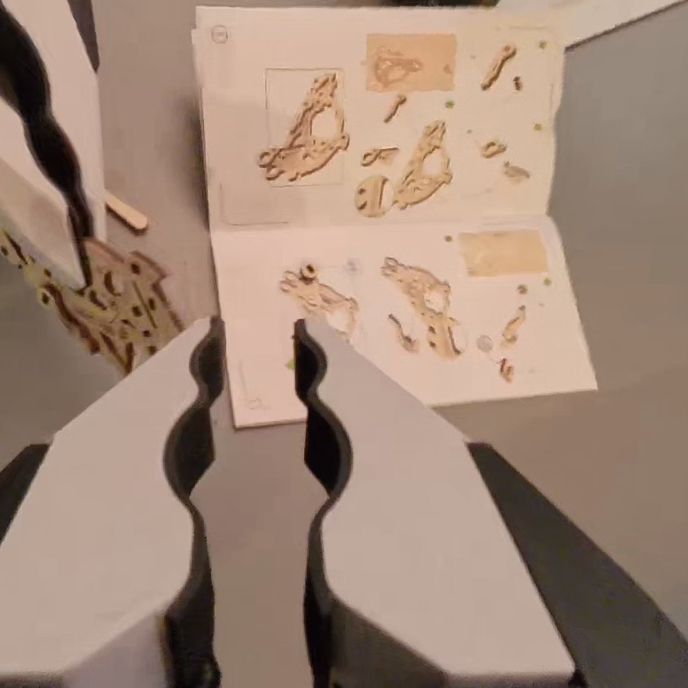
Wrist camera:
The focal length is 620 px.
Q1. The booklet near (x=394, y=283) and the surface at (x=653, y=60): which of them is farther from the lens?
A1. surface at (x=653, y=60)

Q2. The surface at (x=351, y=524) and the surface at (x=264, y=131): which of them is farther from the lens?
A2. surface at (x=264, y=131)

Q3. The surface at (x=332, y=637) and the surface at (x=511, y=124): which of them is farther from the lens?
A3. surface at (x=511, y=124)

Q4. The surface at (x=669, y=123) and the surface at (x=69, y=154): which of them is farther from the lens?
A4. surface at (x=669, y=123)

